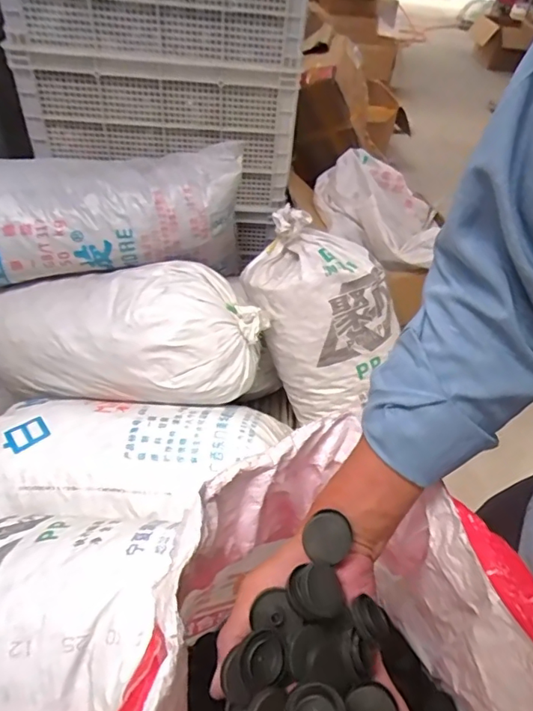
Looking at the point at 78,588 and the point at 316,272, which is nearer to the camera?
the point at 78,588

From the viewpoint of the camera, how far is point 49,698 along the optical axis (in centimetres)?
74.1

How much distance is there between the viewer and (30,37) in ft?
4.450

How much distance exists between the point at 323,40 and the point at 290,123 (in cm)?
71.6

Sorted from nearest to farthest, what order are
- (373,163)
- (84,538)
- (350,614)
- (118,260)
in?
(350,614) → (84,538) → (118,260) → (373,163)

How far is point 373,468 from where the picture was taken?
0.356m

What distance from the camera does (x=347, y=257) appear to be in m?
1.220

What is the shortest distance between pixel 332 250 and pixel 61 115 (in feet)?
2.871

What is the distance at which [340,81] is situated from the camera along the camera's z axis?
1.872 metres

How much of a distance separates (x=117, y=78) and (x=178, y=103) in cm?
16.9

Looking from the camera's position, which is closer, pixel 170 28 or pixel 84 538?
pixel 84 538

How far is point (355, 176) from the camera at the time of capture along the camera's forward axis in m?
1.562

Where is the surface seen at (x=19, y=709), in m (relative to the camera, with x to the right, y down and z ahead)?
(-0.351, 0.508, 0.744)

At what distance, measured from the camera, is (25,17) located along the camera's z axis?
4.370 ft

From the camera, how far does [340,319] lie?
1.188m

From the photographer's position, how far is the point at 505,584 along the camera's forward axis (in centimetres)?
31.8

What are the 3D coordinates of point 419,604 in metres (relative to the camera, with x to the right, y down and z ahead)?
(0.157, 0.253, 0.500)

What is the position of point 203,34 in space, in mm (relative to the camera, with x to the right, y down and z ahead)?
(-161, -837, 1315)

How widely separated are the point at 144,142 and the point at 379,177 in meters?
0.742

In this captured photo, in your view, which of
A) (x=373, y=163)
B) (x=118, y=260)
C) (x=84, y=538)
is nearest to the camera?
(x=84, y=538)

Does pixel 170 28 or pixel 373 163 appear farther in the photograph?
pixel 373 163

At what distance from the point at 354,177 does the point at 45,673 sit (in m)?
1.436

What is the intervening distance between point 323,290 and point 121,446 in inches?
22.26
